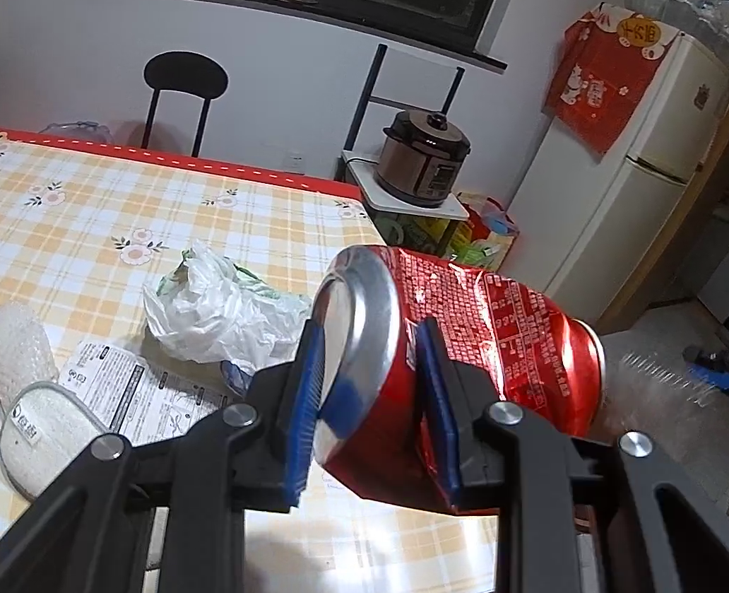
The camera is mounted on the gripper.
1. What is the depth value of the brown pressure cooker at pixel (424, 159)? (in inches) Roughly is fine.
51
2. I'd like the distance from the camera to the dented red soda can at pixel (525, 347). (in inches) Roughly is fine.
5
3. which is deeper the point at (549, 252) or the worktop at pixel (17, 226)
point at (549, 252)
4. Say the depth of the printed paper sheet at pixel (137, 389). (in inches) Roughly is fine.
12
